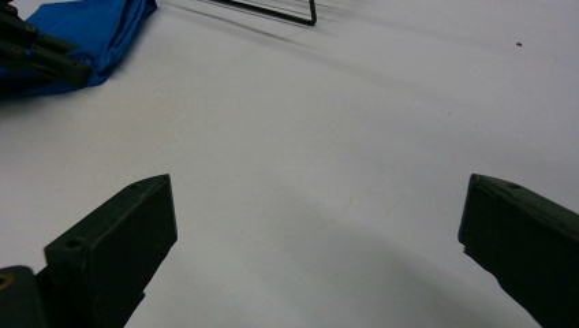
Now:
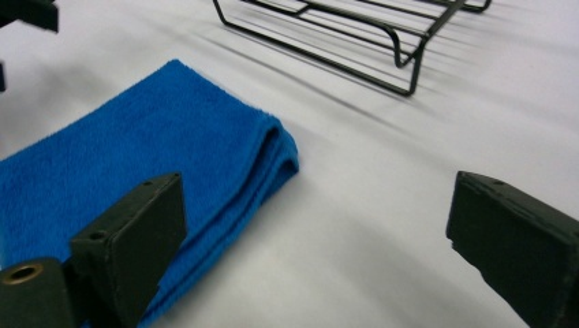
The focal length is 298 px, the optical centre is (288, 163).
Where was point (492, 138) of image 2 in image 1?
[364, 43]
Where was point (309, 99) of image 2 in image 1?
[241, 34]
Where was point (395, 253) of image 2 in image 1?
[286, 111]
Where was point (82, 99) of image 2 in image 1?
hidden
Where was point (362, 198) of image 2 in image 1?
[269, 86]
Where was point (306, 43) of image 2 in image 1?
[245, 0]
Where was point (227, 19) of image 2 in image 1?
out of view
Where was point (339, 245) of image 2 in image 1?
[249, 112]
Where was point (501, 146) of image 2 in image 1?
[369, 47]
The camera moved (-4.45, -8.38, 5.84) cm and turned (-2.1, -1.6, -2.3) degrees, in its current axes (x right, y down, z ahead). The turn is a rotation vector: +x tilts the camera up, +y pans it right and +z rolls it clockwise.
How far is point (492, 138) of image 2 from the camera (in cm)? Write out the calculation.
In image 1: (364, 43)
Lens distortion: small
Without the rotation = (364, 43) rotated by (2.1, 1.6, 2.3) degrees = (379, 33)
Disparity in x = 379 - 492 = -113 px
Pixels from centre = 379 - 288 = 91 px
Depth = (focal length × move right - pixels from centre × move ahead) / disparity = (298 × (-4.45) - 91 × 5.84) / (-113) = (-1326.1 - 531.44) / (-113) = -1857.54 / (-113) = 16.4 cm
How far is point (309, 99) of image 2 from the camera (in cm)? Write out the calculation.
In image 1: (241, 34)
Lens distortion: small
Without the rotation = (241, 34) rotated by (2.1, 1.6, 2.3) degrees = (254, 20)
Disparity in y = 20 - 99 = -79 px
Pixels from centre = 20 - 163 = -143 px
Depth = (focal length × move down - pixels from centre × move ahead) / disparity = (298 × (-8.38) - (-143) × 5.84) / (-79) = (-2497.24 - (-835.12)) / (-79) = -1662.12 / (-79) = 21.0 cm
